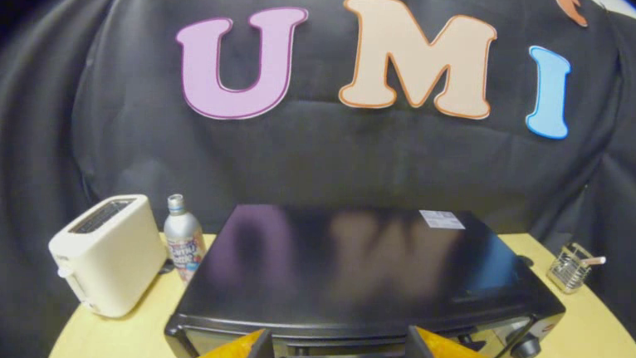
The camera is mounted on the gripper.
(1) Compute the depth of the spot at pixel column 539, row 312 in camera coordinates. Use inches. Leave out the unit.
Solution: 5.5
(2) Is the metal bottle at column 183, row 237 out past 40 in from the camera? (yes/no)
Solution: no
(3) How far does the black toaster oven at column 355, row 267 lie from the point of view of this shot in inches? Leave out the unit.
Solution: 8.3
(4) Which of the two, the spot at pixel column 437, row 242 or the spot at pixel column 128, row 244, is further from the camera?
Solution: spot at pixel column 128, row 244
(5) Quick one: depth of the spot at pixel column 136, row 337 in inches? Leave out the unit.
Solution: 11.0
